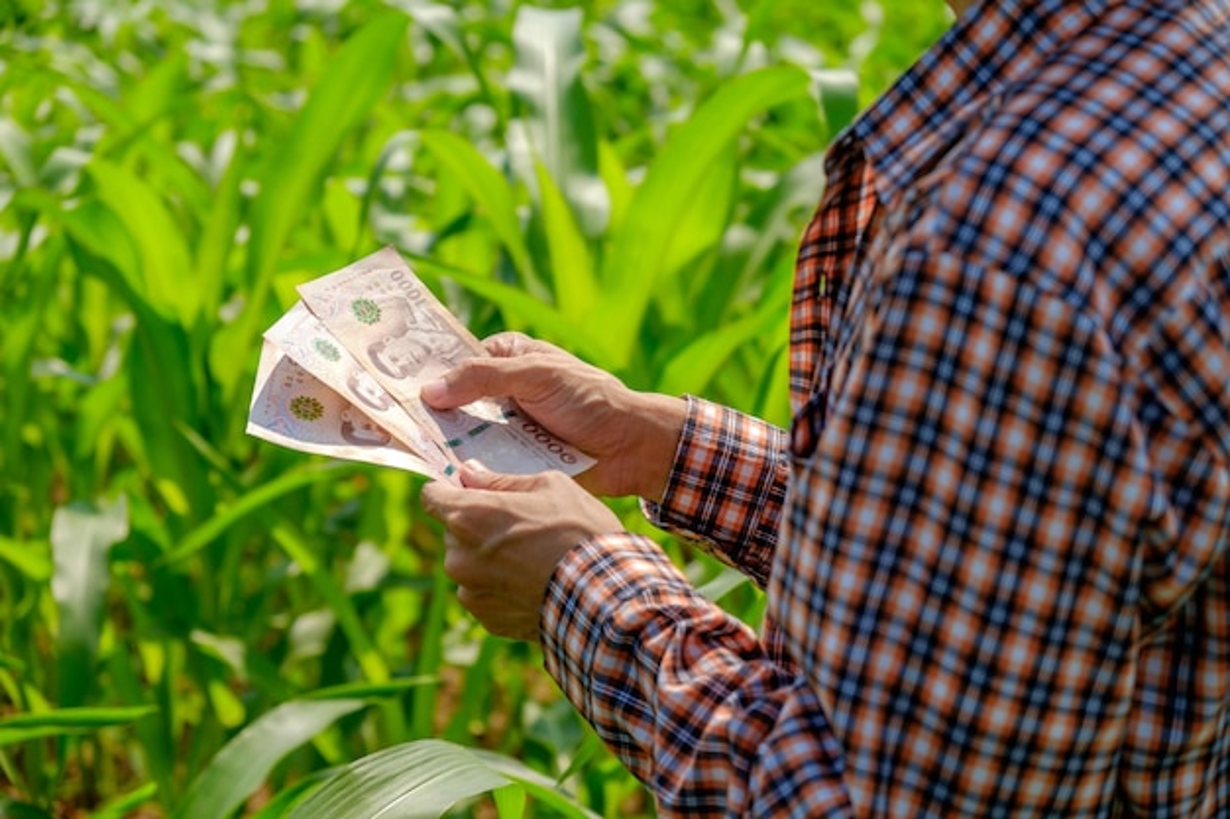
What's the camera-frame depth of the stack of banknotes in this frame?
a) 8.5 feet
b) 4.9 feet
b)
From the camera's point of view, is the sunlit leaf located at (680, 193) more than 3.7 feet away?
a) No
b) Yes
b)
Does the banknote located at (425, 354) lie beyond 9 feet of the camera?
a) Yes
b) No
b)
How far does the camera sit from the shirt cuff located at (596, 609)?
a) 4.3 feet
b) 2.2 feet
a)
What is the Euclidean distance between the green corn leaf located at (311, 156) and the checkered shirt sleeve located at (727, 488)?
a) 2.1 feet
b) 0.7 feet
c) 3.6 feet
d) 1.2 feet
a)
